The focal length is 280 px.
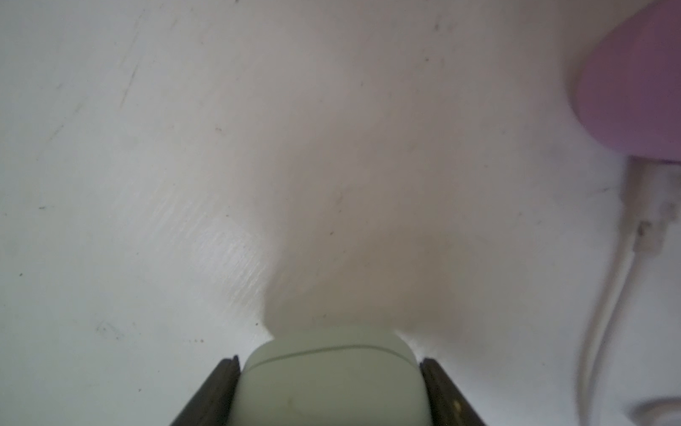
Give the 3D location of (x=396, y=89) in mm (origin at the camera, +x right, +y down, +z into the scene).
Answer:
(19, -40, 98)

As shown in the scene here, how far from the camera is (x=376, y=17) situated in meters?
0.096

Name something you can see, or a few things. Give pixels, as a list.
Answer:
- bluetooth headset (330, 400)

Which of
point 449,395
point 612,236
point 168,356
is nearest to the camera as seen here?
point 449,395

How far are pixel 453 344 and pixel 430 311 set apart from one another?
1.5 cm

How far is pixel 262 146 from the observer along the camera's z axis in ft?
0.340

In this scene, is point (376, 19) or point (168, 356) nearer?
point (376, 19)

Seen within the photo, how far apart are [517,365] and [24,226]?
209 millimetres

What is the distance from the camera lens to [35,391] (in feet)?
0.422

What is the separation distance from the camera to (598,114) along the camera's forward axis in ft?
0.279

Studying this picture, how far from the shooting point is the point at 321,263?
10.9 cm

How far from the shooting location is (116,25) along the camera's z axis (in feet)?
0.334

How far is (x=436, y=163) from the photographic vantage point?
100mm

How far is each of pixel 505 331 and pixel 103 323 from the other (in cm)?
16.6

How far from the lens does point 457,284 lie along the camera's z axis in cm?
10.6

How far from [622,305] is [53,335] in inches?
9.09

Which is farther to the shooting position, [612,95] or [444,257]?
[444,257]

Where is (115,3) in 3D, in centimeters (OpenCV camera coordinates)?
(-8.3, -7.2, 10.1)
